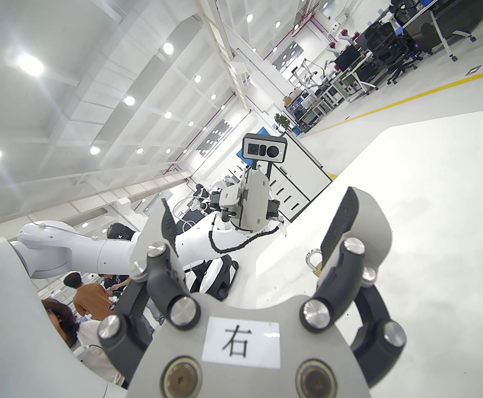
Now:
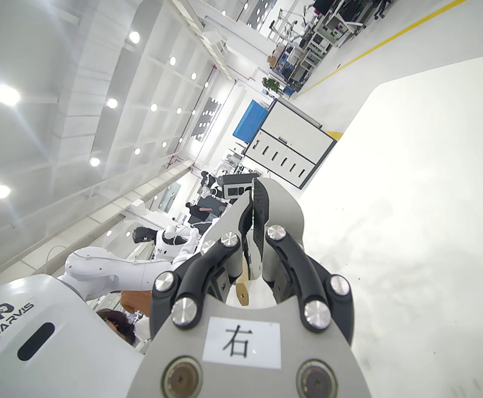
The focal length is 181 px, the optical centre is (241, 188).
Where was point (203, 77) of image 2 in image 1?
[221, 100]
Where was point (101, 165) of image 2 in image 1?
[99, 155]
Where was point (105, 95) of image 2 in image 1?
[124, 92]
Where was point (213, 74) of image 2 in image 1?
[231, 100]
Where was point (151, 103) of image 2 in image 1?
[166, 110]
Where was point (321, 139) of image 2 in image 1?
[320, 178]
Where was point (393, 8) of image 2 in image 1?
[406, 77]
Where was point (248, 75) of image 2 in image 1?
[263, 108]
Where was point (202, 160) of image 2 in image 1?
[201, 174]
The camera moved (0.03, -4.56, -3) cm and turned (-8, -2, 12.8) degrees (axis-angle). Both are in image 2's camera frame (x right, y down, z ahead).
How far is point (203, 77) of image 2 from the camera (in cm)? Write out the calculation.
Match in image 1: (221, 100)
Lens distortion: small
With the camera's turn undone = (221, 100) rotated by (8, 2, -12.8) degrees = (203, 74)
Disparity in y = 74 - 77 = -3 px, too small to triangulate
Estimated depth ≈ 554.2 cm
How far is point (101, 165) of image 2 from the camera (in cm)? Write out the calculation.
Match in image 1: (99, 155)
Lens distortion: too large to triangulate
Estimated depth ≈ 372.3 cm
